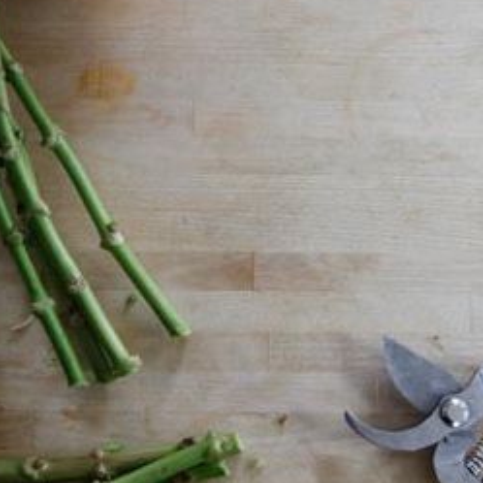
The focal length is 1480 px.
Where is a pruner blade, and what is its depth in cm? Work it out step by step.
Position in the image: (404, 435)
Edge pixels: (348, 425), (450, 431)
Apparent span = √((450 - 348)² + (431 - 425)²) = 102 px
Actual span ≈ 5.4 cm
Depth = focal length × actual span / apparent span = 1480 × 5.4 / 102 = 78.4 cm
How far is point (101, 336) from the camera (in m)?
0.779
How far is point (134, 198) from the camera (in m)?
0.809
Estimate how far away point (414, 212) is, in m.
0.807
